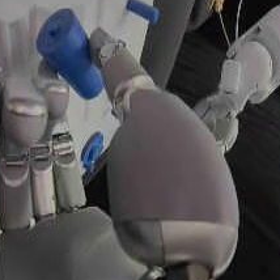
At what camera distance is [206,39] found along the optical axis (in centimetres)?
251.0

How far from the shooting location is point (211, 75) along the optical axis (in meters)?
1.899

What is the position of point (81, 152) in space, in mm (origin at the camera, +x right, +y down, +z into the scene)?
(-111, 21, 324)

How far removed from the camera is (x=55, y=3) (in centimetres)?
12.0

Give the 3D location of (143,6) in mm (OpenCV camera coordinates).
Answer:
(11, -133, 198)

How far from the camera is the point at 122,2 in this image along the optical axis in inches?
8.04

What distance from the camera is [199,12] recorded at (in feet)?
4.005

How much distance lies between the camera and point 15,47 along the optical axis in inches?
4.16

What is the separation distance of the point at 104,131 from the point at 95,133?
42mm

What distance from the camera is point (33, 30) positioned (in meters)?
0.114

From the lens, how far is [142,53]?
35.8 centimetres

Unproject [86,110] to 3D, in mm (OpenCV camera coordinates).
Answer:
(-82, -37, 263)

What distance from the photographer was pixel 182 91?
1502 mm

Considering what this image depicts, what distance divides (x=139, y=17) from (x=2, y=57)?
0.231 m

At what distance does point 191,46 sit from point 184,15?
5.854 feet
